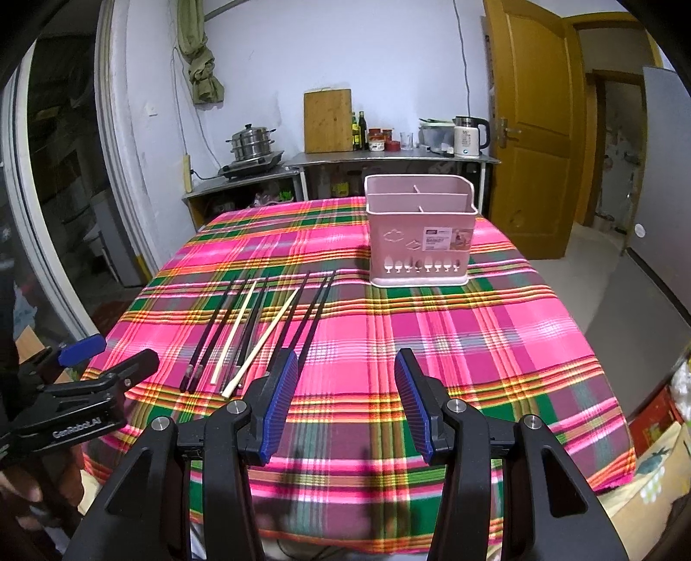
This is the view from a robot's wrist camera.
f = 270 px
The Euclidean distance from the spot at (499, 214) to the pink utensil holder at (421, 241) measures 59 in.
The Euclidean distance from the spot at (165, 168) to the spot at (370, 301) measures 58 in.
The Euclidean distance from the spot at (187, 280) to the spot at (342, 343) measures 14 in.
